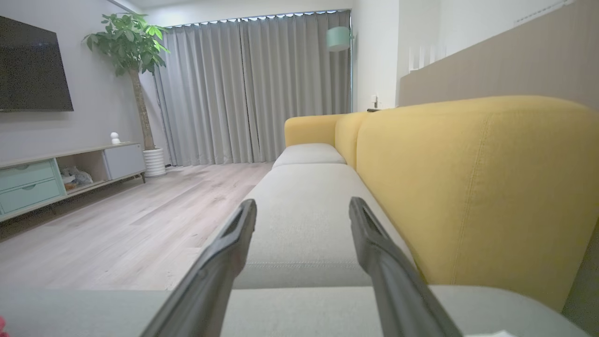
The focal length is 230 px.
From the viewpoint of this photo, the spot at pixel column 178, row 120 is 3564 mm away.
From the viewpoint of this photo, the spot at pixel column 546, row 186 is 409 mm away.
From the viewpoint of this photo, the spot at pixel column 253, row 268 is 542 mm away.
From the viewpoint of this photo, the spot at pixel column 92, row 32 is 2377 mm away.
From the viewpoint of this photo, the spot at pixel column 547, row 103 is 418 mm away.
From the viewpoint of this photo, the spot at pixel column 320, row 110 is 3447 mm away.
